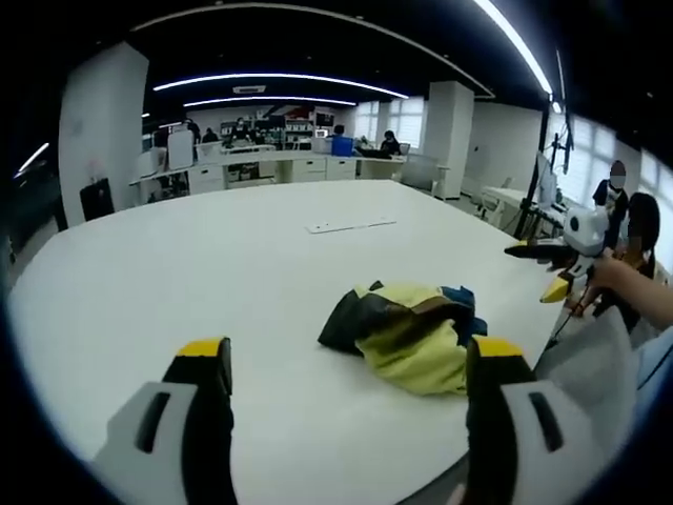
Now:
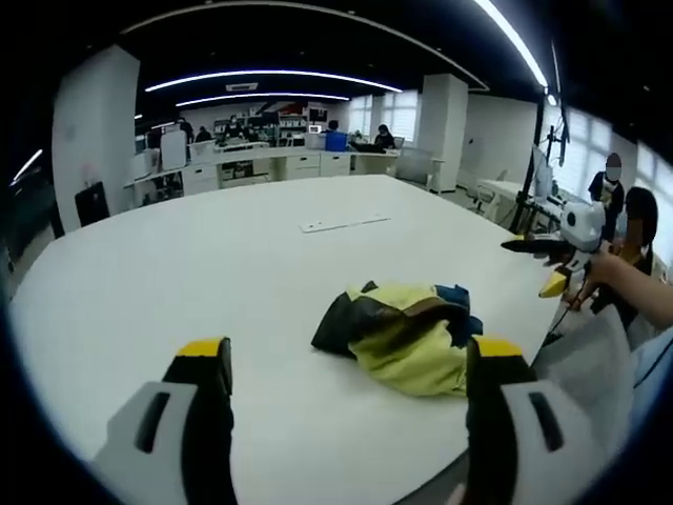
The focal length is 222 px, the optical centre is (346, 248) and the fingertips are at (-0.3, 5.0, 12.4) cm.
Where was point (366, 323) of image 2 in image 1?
[374, 320]
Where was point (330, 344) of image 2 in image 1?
[337, 342]
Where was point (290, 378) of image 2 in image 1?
[295, 375]
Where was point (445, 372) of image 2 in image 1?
[450, 371]
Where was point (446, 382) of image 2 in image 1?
[451, 380]
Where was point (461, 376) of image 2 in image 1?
[464, 375]
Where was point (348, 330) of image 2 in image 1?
[355, 327]
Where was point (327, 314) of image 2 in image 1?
[334, 312]
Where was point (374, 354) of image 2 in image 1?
[381, 351]
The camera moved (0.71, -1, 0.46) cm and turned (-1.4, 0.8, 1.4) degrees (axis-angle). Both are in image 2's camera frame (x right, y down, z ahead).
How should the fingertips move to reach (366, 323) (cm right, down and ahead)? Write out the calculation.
In image 1: (374, 320)
Lens distortion: small
Corrected for the turn = (374, 320) rotated by (1.4, -0.8, -1.4) degrees = (372, 313)
Disparity in y = 313 - 323 = -10 px
Pixels from centre = 313 - 248 = 65 px
Depth = (focal length × move down - pixels from centre × move ahead) / disparity = (222 × (-1) - 65 × 0.46) / (-10) = (-222 - 29.9) / (-10) = -251.9 / (-10) = 25.2 cm
Right of the camera ≈ 2.4 cm
Down from the camera ≈ 8.9 cm
From the fingertips = (right, down, depth) - fingertips = (2.4, 8.9, 25.2) - (-0.3, 5.0, 12.4) = (2.7, 3.9, 12.8) cm
Between the fingers? no
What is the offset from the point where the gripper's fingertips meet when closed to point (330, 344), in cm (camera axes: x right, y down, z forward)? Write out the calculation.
In image 1: (337, 342)
Lens distortion: small
Corrected for the turn = (337, 342) rotated by (1.4, -0.8, -1.4) degrees = (336, 336)
Disparity in y = 336 - 344 = -8 px, too small to triangulate
Depth ≈ 27.8 cm
Right of the camera ≈ -2.1 cm
Down from the camera ≈ 12.9 cm
From the fingertips = (right, down, depth) - fingertips = (-2.1, 12.9, 27.8) - (-0.3, 5.0, 12.4) = (-1.8, 7.9, 15.4) cm
Between the fingers? no
